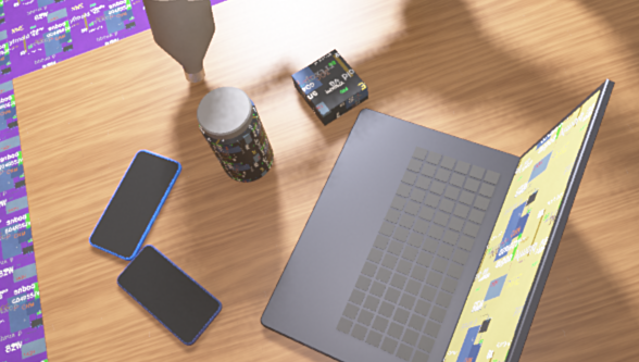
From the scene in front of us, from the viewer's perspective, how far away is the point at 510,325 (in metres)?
0.528

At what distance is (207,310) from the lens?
74.5 centimetres

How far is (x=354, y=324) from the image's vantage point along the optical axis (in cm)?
71.4

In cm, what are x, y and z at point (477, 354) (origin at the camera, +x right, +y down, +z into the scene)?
(15.1, 16.6, 57.4)

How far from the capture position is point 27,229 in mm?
1652

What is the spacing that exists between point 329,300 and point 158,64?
0.465 metres

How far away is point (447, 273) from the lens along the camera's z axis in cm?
72.6

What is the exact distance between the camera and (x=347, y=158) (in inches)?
31.75

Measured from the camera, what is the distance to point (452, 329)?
699 millimetres

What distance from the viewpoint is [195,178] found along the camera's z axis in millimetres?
834

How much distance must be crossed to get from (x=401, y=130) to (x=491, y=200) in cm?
14.9

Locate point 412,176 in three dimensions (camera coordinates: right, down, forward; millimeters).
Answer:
(120, -5, 783)

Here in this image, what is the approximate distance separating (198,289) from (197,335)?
59 millimetres

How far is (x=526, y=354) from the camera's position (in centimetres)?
69.0

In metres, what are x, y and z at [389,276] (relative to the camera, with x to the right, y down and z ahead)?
(0.085, 0.117, 0.732)

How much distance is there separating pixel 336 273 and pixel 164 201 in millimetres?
265
